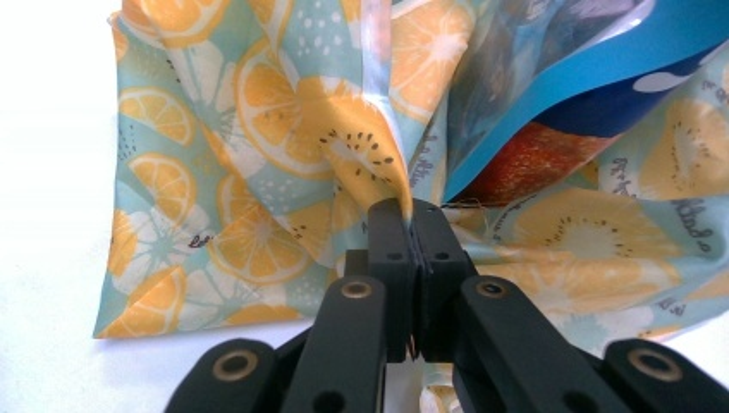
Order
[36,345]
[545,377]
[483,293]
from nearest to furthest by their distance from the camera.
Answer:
[545,377] < [483,293] < [36,345]

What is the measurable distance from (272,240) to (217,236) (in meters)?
0.023

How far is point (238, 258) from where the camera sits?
0.158 meters

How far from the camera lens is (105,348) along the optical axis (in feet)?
0.478

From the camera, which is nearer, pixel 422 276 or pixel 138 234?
pixel 422 276

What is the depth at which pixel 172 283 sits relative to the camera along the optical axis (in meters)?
0.149

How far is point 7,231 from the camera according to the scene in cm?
15.2

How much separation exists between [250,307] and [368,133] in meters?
0.099

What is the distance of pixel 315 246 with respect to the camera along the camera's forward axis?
0.159 m

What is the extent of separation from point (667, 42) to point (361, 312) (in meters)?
0.078

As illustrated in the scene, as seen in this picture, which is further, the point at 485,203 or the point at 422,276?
the point at 485,203

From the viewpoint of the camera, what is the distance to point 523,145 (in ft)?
0.383

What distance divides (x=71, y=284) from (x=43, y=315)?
0.014m

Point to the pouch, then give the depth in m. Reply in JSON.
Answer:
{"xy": [602, 78], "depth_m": 0.080}

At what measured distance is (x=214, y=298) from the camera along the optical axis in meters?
0.151

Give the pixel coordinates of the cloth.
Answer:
(258,129)

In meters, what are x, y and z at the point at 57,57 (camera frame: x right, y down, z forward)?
(-0.152, -0.074, 0.184)

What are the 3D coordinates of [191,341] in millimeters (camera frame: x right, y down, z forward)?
(-71, 56, 153)

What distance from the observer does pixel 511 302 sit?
68 mm
